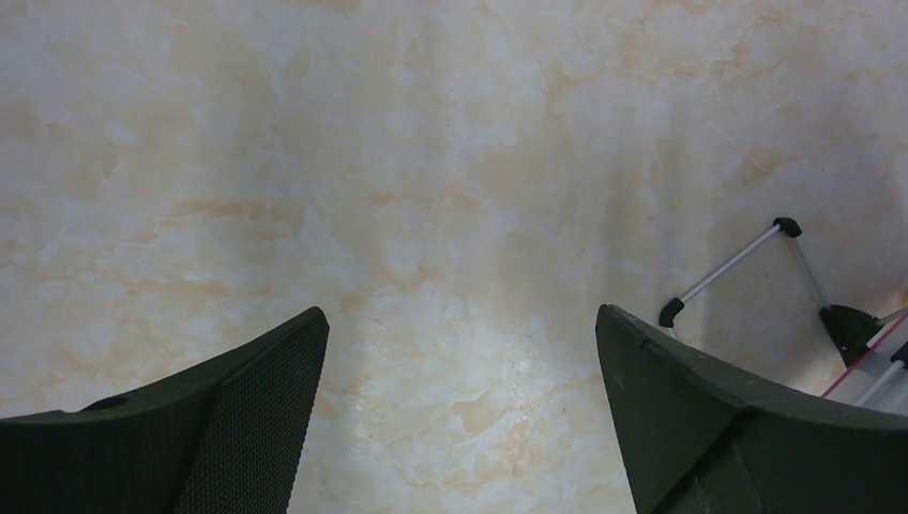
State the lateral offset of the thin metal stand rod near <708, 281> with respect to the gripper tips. Right by 8.1 inches.
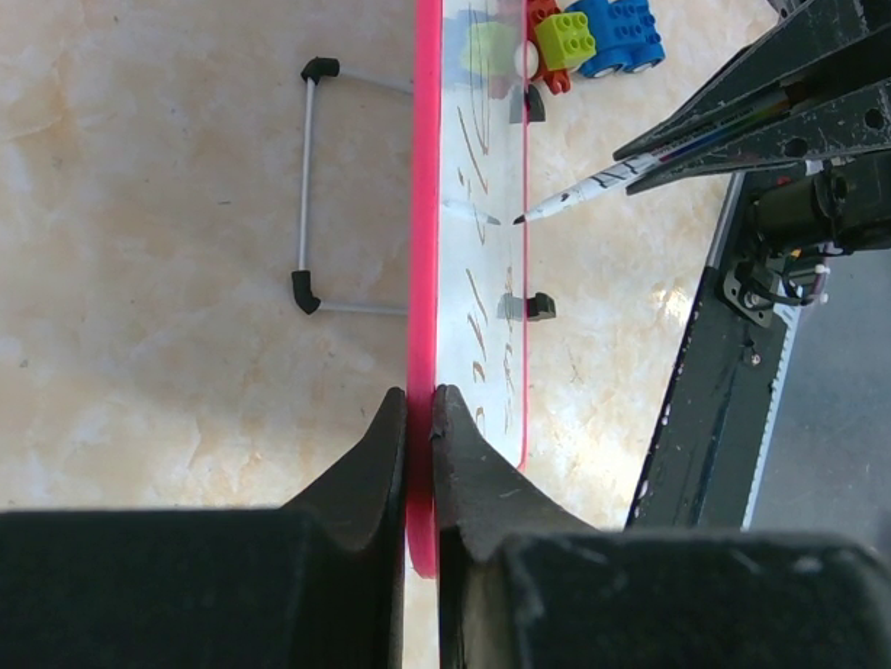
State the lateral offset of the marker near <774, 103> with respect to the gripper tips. Right by 5.3 inches.
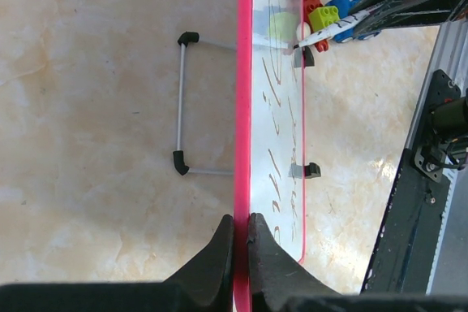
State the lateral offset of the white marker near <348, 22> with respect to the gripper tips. Right by 3.7 inches.
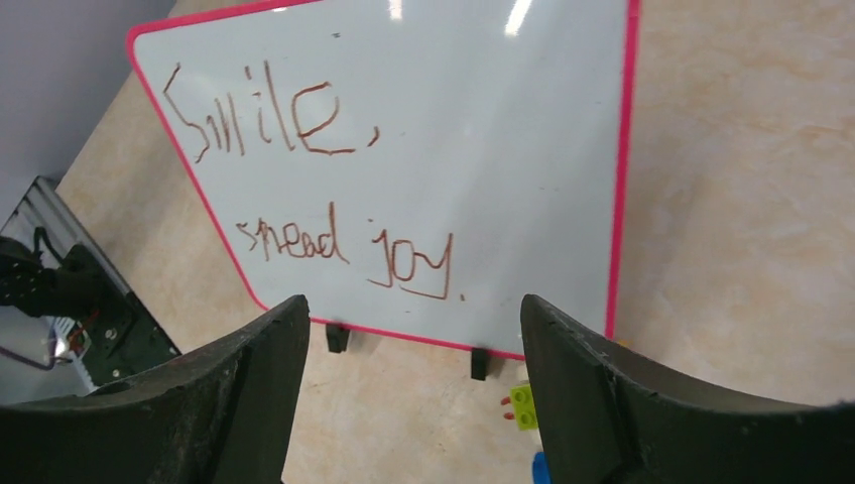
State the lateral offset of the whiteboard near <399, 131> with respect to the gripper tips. Left by 0.5 inches.
